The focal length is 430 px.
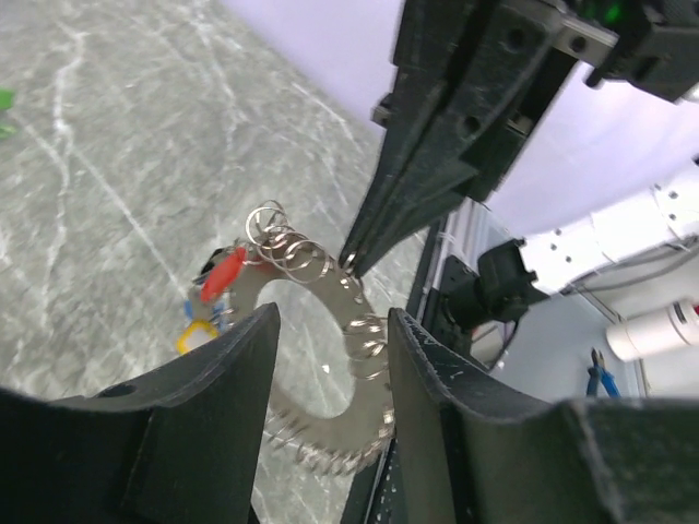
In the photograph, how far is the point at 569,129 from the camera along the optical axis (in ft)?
2.24

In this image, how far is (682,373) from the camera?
3.290 ft

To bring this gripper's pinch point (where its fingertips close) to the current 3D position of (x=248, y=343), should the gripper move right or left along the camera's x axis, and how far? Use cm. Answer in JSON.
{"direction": "left", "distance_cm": 1.9}

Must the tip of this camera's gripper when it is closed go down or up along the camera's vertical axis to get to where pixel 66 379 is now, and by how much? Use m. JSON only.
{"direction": "down", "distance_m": 0.072}

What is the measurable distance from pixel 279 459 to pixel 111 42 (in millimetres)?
507

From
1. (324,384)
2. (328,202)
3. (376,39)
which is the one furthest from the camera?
(376,39)

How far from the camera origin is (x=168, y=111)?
0.50 metres

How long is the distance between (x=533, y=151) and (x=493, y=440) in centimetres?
77.3

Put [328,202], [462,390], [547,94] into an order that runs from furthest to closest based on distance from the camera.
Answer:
[328,202], [547,94], [462,390]

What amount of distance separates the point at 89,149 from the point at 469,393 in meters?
0.47

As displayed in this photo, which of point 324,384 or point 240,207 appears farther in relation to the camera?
point 240,207

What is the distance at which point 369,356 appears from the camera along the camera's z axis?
0.637 feet

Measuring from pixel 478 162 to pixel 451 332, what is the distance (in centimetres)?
42.7

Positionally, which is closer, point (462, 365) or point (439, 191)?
point (462, 365)

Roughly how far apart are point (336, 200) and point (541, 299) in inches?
11.61

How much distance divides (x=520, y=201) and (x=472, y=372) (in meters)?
0.78

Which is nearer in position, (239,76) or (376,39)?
(239,76)

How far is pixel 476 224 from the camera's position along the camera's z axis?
0.78 m

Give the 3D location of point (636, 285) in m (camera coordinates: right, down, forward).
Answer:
(0.618, 0.045, 0.907)

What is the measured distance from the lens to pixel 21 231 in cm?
35.8

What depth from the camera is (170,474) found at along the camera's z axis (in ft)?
0.21

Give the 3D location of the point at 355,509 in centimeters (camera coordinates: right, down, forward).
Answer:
(0.7, 23.8, 41.3)

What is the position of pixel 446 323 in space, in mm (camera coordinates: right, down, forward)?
(137, 82, 598)

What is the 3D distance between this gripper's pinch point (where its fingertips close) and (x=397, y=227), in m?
0.06

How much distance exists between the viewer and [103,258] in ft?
1.27

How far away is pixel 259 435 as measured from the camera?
11.9cm

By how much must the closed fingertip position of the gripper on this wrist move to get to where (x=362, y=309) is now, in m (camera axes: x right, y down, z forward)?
(0.012, 0.003, 0.046)
